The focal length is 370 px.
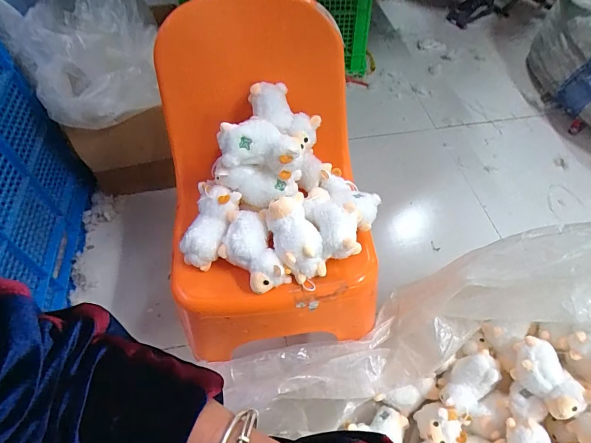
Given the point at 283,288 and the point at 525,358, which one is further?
the point at 525,358

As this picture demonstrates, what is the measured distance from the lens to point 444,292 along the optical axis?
0.616 meters

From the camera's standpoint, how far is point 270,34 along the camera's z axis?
51.0cm

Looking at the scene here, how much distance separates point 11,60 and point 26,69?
1.26 inches

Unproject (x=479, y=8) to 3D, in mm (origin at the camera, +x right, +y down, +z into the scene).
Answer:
(817, -948, 1659)

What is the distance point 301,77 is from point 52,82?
20.15 inches

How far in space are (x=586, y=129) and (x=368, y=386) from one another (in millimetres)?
1136

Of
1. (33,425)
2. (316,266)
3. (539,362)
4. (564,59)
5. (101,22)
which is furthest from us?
(564,59)

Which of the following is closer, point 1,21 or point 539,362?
point 539,362

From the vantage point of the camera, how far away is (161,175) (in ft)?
3.281

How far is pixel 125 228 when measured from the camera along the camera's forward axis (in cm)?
99.2

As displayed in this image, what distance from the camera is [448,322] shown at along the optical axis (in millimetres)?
645

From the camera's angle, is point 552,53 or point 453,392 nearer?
point 453,392

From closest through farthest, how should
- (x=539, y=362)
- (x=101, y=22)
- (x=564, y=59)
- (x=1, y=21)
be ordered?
(x=539, y=362), (x=1, y=21), (x=101, y=22), (x=564, y=59)

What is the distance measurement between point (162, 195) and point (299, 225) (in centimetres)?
60.5

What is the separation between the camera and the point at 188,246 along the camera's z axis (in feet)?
1.750

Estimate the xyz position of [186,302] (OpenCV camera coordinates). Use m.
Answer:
(-0.160, 0.119, 0.548)

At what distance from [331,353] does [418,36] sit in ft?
5.014

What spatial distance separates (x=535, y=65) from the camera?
1365mm

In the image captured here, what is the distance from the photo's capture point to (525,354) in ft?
2.031

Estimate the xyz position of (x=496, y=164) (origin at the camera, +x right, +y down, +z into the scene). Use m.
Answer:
(0.616, -0.176, 1.144)

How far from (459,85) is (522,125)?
10.90 inches

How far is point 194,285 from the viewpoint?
55.0 centimetres
